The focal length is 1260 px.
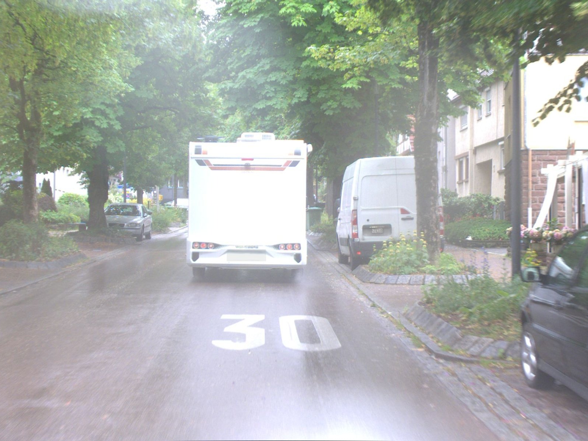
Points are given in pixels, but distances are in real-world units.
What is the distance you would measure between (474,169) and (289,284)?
3943 centimetres

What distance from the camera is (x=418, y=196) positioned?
27149 millimetres

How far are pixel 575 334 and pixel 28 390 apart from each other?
4.67 meters

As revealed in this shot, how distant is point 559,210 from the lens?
31108mm

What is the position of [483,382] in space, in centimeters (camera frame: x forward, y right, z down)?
(1088, 163, 139)

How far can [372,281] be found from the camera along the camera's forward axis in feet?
77.5

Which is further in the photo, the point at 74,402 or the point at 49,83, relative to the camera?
the point at 49,83

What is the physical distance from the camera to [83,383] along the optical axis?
10387mm

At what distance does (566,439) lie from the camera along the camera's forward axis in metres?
8.22

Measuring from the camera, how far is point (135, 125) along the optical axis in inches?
1838

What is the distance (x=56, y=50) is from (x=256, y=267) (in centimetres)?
597

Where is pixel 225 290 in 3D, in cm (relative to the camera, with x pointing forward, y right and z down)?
(2289, -125, 126)

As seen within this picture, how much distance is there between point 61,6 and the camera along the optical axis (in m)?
20.2

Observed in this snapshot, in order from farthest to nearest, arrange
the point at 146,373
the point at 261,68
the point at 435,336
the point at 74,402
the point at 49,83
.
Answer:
1. the point at 261,68
2. the point at 49,83
3. the point at 435,336
4. the point at 146,373
5. the point at 74,402

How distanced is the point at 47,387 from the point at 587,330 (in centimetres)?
464

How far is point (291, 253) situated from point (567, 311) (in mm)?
15340

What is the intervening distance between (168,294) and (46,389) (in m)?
9.98

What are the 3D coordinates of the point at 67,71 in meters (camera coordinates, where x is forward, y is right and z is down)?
(30.24, -5.45, -3.57)

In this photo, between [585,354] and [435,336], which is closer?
[585,354]

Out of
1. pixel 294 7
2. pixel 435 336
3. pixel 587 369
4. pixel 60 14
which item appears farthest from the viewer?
pixel 294 7

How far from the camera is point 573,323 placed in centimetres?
747

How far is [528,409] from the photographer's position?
373 inches

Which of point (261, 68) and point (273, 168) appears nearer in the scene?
point (273, 168)
